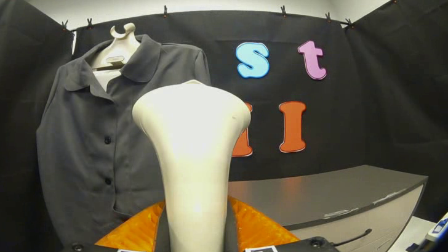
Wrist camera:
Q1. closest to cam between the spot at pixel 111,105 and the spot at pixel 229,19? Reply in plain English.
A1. In the depth comparison of the spot at pixel 111,105 and the spot at pixel 229,19, the closer one is the spot at pixel 111,105.

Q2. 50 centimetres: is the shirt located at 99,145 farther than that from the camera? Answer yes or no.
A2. no

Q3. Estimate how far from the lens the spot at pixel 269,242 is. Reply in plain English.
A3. The spot at pixel 269,242 lies at roughly 8 centimetres from the camera.

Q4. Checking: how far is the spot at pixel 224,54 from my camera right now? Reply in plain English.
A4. Looking through the camera, the spot at pixel 224,54 is about 110 centimetres away.

